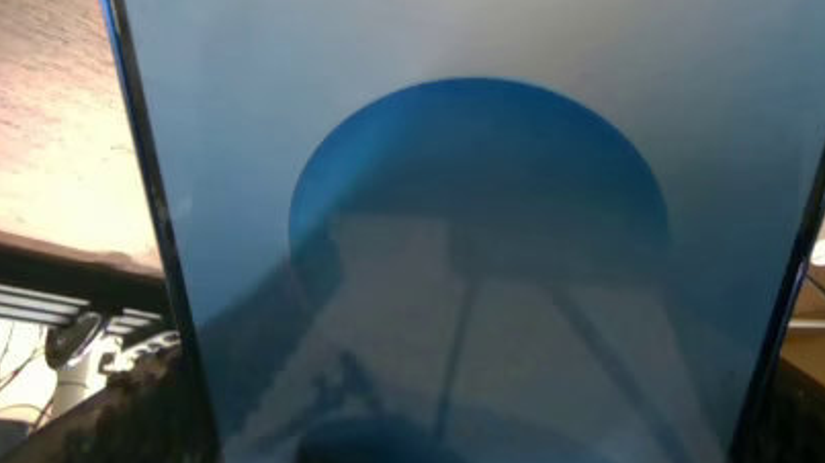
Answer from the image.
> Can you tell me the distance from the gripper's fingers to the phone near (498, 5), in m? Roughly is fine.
Roughly 0.06m.
